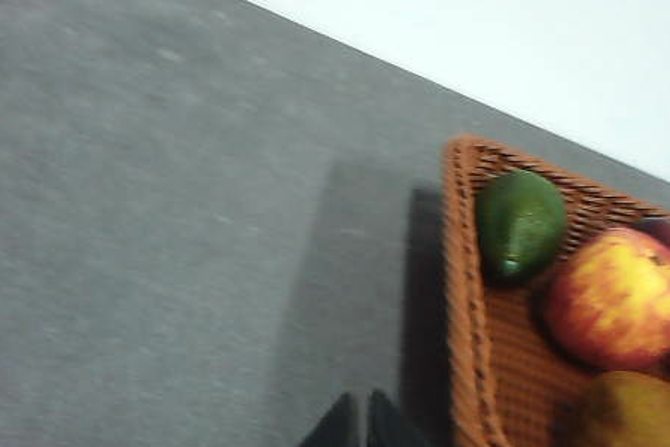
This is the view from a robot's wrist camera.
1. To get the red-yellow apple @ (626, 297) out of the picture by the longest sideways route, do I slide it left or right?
left
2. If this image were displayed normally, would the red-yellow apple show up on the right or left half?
right
